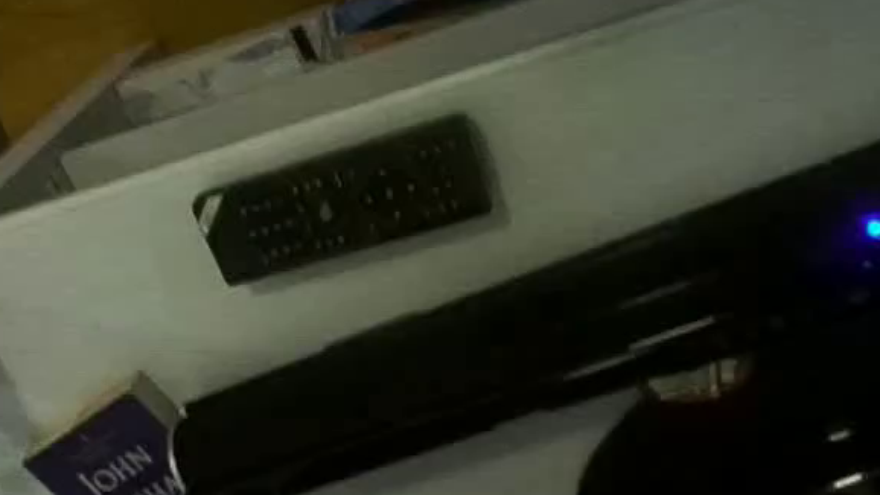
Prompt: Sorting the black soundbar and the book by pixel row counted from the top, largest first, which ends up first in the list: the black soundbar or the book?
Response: The book.

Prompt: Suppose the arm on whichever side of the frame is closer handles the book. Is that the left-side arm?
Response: Yes.

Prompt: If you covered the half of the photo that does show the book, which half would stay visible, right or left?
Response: Right.

